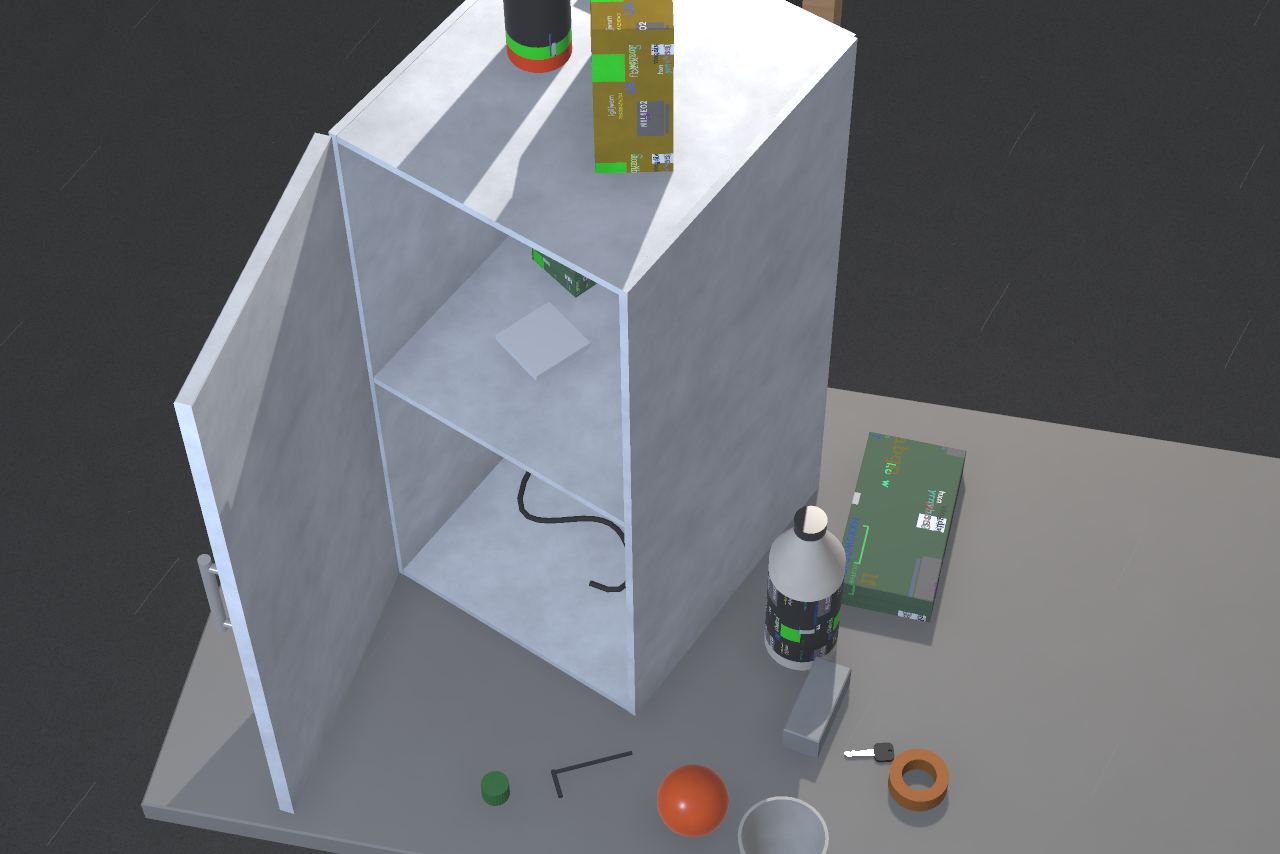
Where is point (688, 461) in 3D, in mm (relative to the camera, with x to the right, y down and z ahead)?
(41, 29, 2155)

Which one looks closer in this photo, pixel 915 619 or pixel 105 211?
pixel 915 619

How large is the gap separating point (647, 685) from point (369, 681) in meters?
0.27

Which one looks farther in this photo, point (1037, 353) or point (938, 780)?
point (1037, 353)

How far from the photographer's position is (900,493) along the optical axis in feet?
8.10

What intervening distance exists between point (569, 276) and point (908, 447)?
44.5cm

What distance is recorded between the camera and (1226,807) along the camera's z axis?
7.571 ft

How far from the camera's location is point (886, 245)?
372.7cm

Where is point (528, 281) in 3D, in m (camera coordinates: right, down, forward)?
(-0.100, -0.131, 2.272)

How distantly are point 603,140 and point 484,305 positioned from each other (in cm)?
38.4

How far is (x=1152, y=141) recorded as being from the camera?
384.4 centimetres

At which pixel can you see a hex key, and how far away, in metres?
(581, 765), 2.334 metres

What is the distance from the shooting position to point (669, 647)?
92.82 inches

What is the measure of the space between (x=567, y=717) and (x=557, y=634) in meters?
0.09

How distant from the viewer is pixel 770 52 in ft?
6.59

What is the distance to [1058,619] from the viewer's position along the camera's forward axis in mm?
2428

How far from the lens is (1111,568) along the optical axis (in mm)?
2462

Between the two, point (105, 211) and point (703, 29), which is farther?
point (105, 211)
